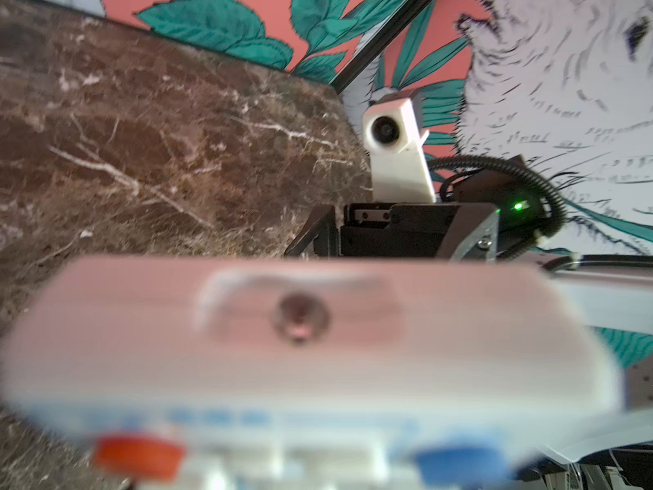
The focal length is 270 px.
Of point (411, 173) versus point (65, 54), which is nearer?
point (411, 173)

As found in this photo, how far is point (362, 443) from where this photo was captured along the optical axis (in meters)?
0.04

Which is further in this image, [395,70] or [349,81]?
[349,81]

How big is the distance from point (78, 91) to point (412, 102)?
1.096 feet

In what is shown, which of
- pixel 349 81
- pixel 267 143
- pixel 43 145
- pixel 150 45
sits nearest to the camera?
pixel 43 145

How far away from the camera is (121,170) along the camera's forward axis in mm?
266

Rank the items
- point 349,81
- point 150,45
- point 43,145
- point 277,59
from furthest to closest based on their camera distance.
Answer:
point 349,81 → point 277,59 → point 150,45 → point 43,145

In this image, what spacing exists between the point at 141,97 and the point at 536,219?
1.413 ft

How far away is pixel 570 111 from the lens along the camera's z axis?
0.59m

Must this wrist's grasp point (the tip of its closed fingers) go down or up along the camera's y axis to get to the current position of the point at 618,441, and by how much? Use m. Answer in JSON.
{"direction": "down", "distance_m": 0.163}

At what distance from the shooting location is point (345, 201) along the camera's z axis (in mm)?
578

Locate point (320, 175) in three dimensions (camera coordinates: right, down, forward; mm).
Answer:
(-15, -129, 544)

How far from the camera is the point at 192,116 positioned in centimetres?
35.9

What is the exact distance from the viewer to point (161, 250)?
0.887ft

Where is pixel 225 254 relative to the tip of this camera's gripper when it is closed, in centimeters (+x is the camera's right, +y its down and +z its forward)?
(-11.3, -3.8, 23.1)

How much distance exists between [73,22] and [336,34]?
0.52 m

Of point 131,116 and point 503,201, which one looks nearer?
point 503,201

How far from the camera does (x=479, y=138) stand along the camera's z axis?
0.67m

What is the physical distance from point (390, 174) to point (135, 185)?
260 mm

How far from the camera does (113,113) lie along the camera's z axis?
0.913 feet

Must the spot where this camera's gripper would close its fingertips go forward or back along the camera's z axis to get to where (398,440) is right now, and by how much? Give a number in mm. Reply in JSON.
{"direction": "back", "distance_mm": 54}

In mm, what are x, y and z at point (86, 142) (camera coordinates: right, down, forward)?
(-245, -98, 249)

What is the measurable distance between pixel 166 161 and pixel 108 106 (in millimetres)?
79

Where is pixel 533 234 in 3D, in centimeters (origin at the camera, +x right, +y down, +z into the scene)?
(16.9, -0.8, 25.0)

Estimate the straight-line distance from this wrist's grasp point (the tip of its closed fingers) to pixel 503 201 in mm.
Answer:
231

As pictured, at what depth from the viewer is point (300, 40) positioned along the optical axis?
1.911 ft

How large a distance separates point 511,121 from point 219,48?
0.62 m
